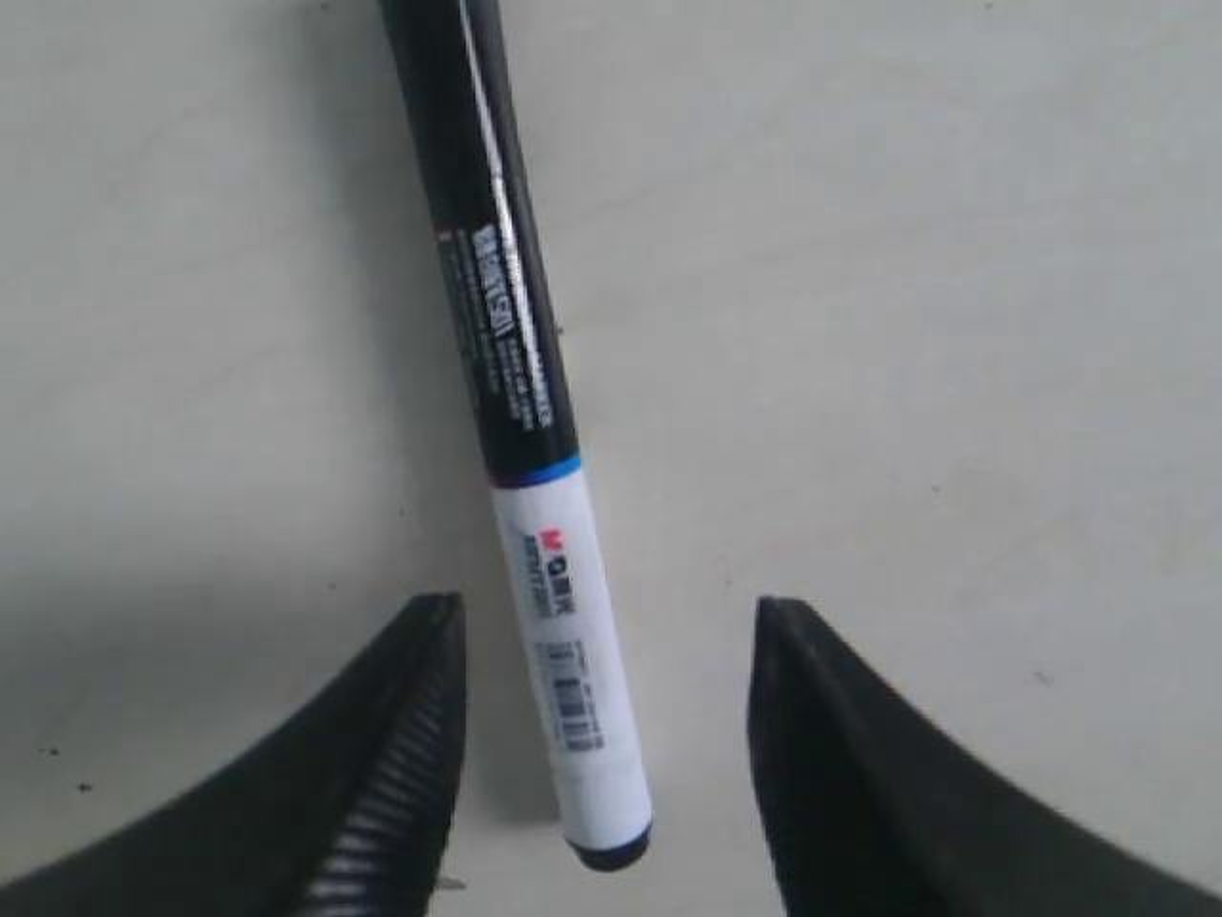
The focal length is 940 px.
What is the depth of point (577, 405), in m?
0.15
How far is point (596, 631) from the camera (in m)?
0.14
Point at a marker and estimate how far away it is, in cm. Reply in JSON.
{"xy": [514, 383], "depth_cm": 13.2}
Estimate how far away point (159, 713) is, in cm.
16.5
